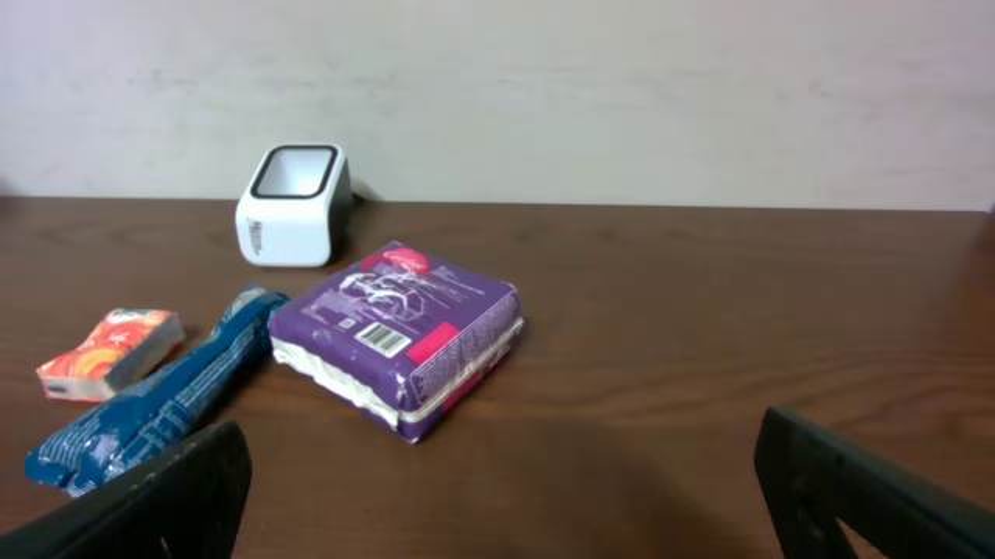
> remaining gripper advance to the scanner? A rough figure will do.
361 mm.
> Test item: indicate whether the scanner is located left or right of the gripper.
Left.
